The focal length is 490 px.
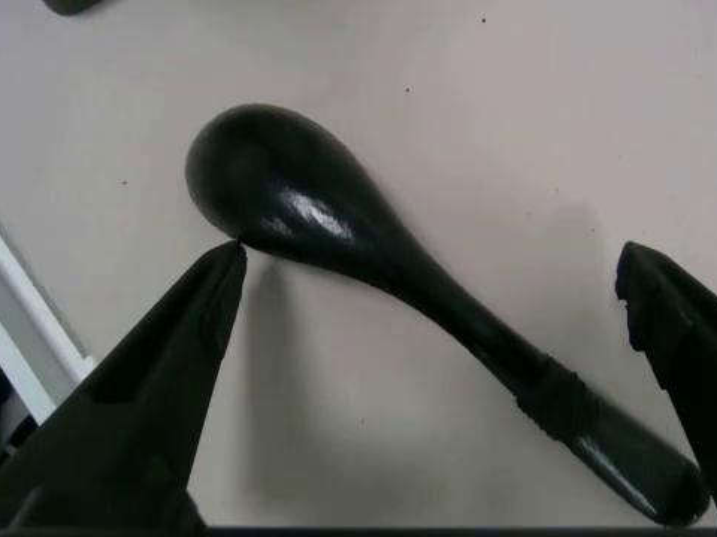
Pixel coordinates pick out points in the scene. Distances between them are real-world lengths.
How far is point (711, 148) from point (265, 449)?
0.558ft

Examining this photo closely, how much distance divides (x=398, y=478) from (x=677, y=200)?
0.12 meters

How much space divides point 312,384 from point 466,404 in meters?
0.04

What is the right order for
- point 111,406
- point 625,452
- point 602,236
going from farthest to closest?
1. point 602,236
2. point 625,452
3. point 111,406

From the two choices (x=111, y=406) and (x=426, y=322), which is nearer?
(x=111, y=406)

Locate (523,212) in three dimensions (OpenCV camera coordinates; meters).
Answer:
(0.052, -0.018, 0.149)

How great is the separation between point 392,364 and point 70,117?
0.420 ft

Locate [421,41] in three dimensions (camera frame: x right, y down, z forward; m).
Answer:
(0.021, -0.077, 0.162)

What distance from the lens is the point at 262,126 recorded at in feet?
0.43

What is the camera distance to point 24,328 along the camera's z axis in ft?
1.39

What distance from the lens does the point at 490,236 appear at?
0.15 metres

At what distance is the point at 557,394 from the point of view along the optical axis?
0.400ft

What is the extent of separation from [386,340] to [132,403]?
77mm

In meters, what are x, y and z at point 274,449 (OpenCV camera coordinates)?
(-0.024, 0.051, 0.139)

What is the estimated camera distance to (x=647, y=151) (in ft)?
0.50

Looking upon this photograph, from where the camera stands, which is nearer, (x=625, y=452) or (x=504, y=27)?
(x=625, y=452)

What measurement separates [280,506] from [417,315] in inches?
2.58

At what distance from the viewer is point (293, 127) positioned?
0.431ft

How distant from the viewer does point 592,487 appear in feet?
0.43

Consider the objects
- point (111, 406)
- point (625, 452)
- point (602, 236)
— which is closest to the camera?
point (111, 406)

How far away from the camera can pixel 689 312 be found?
3.60 inches

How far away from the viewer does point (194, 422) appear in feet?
0.32
